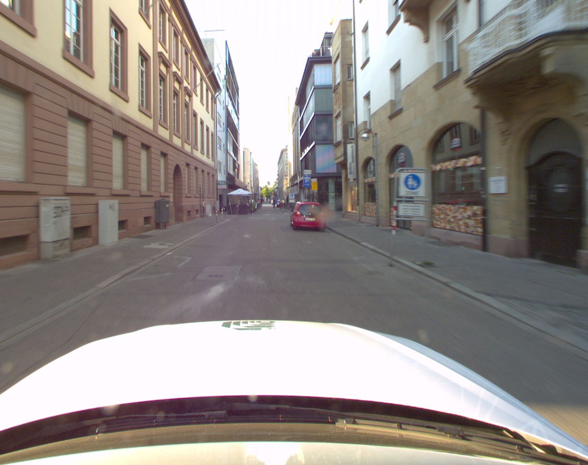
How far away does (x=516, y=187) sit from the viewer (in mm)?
8422

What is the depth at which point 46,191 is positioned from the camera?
7.37m

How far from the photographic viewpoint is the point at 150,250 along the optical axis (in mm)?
9784

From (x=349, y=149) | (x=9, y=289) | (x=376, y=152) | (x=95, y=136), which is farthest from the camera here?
(x=349, y=149)

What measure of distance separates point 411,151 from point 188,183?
1548 centimetres

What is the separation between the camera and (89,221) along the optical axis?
9.36 metres

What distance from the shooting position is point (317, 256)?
931 cm

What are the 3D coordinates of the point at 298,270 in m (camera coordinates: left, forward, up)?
(-0.03, 7.52, -0.82)

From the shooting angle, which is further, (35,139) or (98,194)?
(98,194)

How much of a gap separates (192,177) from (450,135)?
16.9 metres

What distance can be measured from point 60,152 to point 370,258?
8.90m

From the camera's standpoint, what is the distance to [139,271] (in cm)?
731

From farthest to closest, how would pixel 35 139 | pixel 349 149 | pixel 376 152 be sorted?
1. pixel 349 149
2. pixel 376 152
3. pixel 35 139

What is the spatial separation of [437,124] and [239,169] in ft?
180

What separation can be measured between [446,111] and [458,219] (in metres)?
3.37

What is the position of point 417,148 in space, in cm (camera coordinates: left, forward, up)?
(-454, 1294, 319)

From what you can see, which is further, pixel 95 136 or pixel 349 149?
pixel 349 149

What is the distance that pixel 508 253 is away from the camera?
28.6ft

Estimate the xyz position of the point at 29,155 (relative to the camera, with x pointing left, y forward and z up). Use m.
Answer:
(6.35, 6.80, 1.79)

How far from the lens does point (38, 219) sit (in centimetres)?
713

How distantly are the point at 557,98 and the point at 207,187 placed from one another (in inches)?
1077

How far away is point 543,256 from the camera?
817cm
